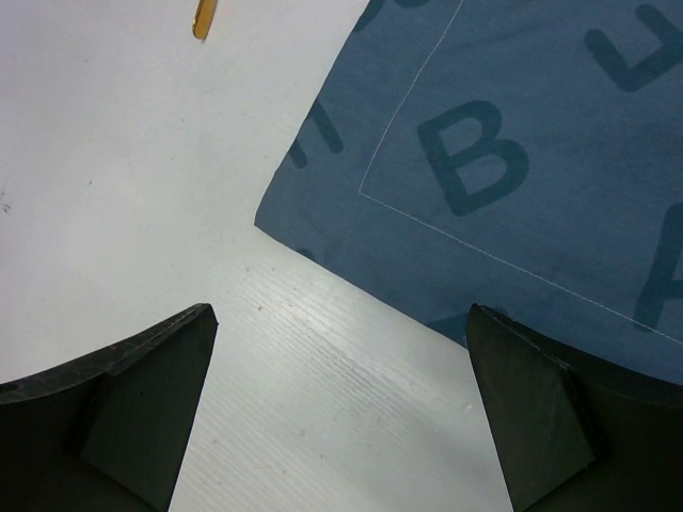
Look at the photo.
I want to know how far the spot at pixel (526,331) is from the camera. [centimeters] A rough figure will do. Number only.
11
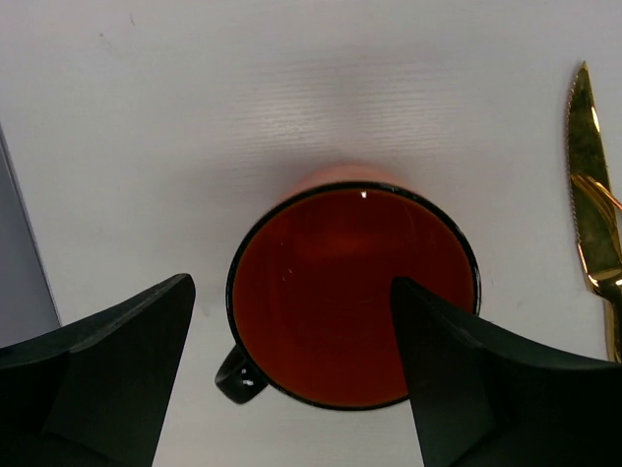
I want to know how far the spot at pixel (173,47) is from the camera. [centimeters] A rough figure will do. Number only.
20
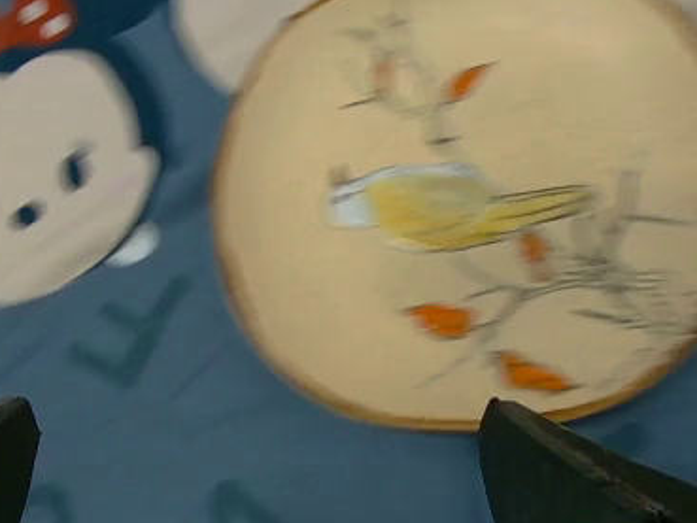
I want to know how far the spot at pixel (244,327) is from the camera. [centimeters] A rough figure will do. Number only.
32
